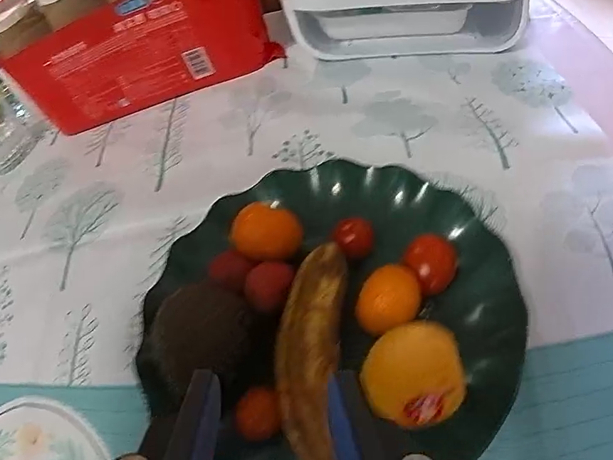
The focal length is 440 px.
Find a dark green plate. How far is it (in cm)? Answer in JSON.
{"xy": [482, 307], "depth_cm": 23.2}
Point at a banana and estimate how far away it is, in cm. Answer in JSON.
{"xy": [307, 352], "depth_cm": 22.8}
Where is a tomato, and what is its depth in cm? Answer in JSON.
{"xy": [431, 256], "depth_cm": 24.7}
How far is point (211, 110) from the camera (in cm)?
43.4
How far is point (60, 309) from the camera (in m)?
0.347
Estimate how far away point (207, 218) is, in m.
0.317
